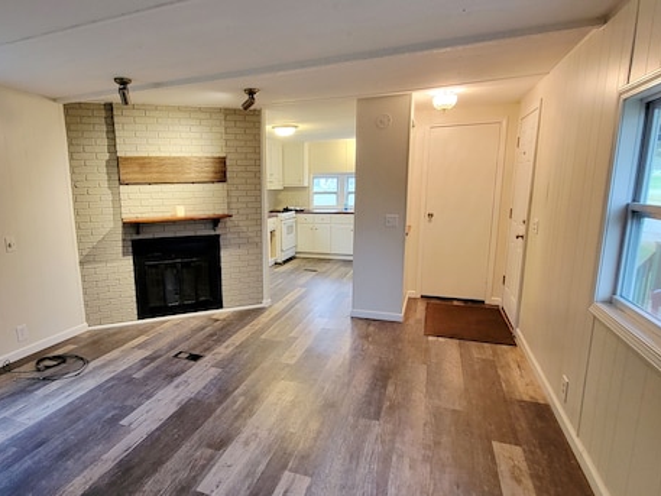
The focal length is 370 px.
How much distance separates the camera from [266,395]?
252cm

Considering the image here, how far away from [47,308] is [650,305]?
415 cm

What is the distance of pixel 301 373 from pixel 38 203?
2.70 meters

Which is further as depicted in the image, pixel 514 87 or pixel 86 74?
pixel 514 87

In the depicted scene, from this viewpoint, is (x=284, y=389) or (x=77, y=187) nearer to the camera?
(x=284, y=389)

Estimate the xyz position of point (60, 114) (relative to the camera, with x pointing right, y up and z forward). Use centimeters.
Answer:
(-250, 122, 314)

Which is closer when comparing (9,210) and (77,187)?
(9,210)

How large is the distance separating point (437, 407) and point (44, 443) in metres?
2.35

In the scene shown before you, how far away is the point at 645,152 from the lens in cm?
186

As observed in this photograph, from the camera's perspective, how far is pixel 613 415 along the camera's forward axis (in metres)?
1.78

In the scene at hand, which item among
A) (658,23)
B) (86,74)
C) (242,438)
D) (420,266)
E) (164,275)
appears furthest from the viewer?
(420,266)

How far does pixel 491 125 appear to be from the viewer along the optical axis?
14.2ft

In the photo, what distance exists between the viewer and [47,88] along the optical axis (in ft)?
9.06

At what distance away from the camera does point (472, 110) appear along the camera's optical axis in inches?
172

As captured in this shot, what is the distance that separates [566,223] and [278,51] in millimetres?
2069

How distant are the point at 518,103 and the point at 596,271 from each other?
2773 mm

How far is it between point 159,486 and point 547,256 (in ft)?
9.22

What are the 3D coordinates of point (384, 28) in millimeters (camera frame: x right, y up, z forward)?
(268, 1168, 2040)

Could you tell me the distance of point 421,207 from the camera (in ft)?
15.4

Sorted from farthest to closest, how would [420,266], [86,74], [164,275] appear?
[420,266] → [164,275] → [86,74]

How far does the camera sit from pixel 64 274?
10.7 feet

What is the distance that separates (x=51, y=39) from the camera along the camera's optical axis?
1880 millimetres

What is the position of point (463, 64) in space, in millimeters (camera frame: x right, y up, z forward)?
(886, 1258, 2702)
